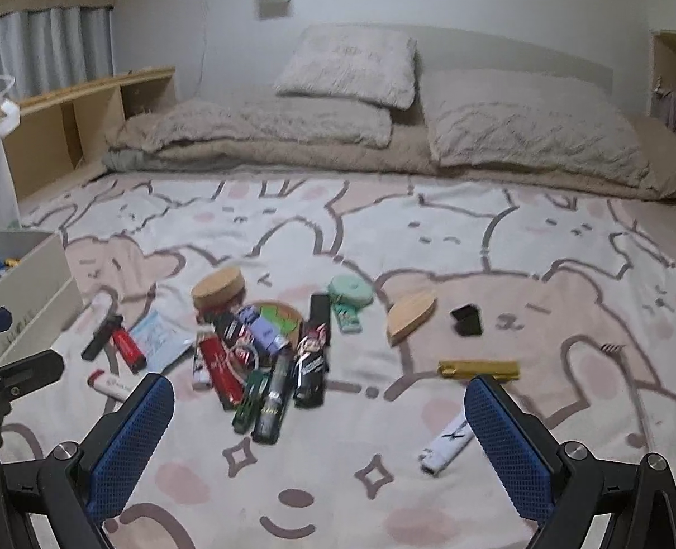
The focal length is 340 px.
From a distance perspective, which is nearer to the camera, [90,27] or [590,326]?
[590,326]

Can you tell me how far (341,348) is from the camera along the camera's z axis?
0.330 meters

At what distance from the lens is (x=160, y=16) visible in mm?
968

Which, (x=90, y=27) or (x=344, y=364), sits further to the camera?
(x=90, y=27)

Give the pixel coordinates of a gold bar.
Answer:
[479,369]

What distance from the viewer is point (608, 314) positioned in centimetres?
33.5

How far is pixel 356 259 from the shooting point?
1.519 feet

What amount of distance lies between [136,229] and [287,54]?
2.888ft

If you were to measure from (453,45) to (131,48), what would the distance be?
1.298 metres

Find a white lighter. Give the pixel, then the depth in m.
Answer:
[446,443], 0.231 m

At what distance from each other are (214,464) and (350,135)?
0.752m

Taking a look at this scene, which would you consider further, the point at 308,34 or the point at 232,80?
the point at 232,80

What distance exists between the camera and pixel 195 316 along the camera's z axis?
0.375 meters

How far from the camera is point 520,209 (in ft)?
1.922

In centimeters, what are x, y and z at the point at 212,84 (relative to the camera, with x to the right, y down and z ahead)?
(-48.4, -74.8, 113.9)

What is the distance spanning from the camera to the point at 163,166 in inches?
32.79

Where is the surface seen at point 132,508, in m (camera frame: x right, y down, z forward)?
(-0.148, 0.172, 0.175)

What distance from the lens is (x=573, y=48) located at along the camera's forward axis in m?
0.838

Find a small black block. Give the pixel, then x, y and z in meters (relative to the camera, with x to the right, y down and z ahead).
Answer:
(466, 321), at (0.132, 0.048, 0.335)

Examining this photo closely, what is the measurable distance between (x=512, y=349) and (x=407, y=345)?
112mm
